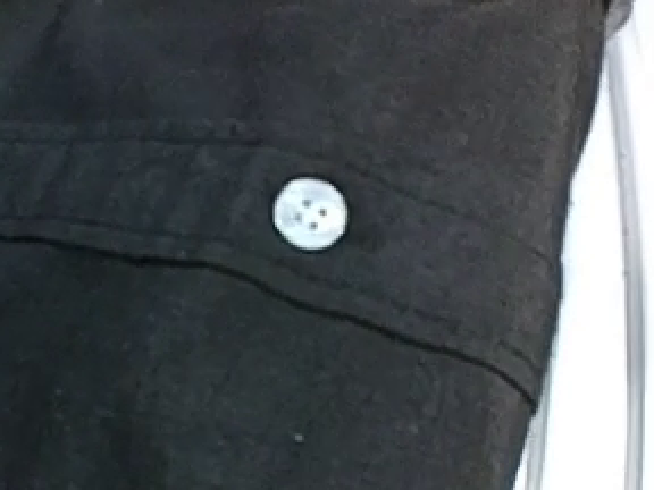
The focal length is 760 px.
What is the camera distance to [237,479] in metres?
0.126

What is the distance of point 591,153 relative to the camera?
0.814ft

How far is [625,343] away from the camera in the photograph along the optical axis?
20.7 cm

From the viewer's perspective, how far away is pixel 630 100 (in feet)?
0.877

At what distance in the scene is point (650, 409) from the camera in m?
0.195

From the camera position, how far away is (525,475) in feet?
0.591

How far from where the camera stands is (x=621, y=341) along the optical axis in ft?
0.677

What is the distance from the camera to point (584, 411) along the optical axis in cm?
19.2
